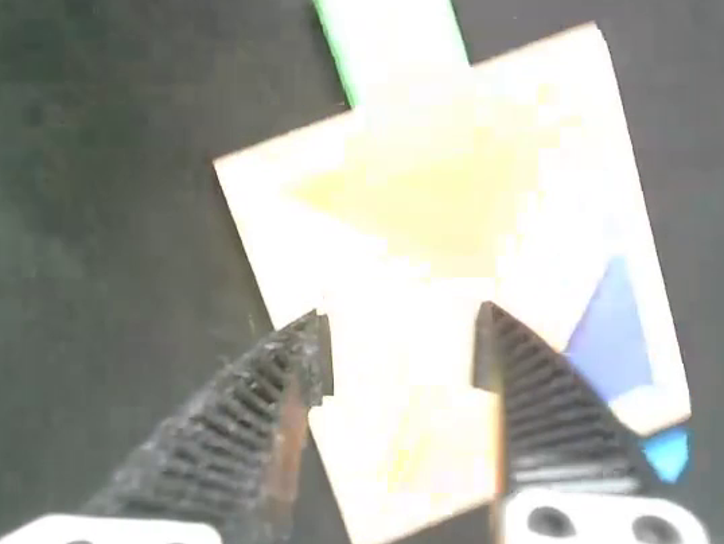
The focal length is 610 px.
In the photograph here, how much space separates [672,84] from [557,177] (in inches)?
1.94

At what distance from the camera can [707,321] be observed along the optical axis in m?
0.208

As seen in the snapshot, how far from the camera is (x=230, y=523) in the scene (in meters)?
0.081

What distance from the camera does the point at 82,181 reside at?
171mm

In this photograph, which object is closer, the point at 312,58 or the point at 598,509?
the point at 598,509

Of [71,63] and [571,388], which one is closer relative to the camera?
[571,388]

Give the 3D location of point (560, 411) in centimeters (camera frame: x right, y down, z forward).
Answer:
(3.1, 2.2, 9.7)

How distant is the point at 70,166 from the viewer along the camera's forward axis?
17.0 centimetres

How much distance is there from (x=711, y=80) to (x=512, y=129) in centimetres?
7.1

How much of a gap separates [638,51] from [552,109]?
0.114 feet

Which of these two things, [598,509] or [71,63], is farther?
[71,63]

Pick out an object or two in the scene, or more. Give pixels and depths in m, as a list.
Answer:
- small blue triangle (668,451): 0.213 m
- square wooden tray (238,209): 0.177 m

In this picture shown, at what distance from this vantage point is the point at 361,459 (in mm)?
197

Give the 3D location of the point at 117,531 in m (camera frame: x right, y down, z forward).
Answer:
(-0.029, 0.031, 0.076)

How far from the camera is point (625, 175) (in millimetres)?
194

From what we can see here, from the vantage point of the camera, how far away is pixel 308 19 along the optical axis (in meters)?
0.173

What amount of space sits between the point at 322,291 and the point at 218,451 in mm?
96

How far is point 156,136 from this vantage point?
0.565 feet
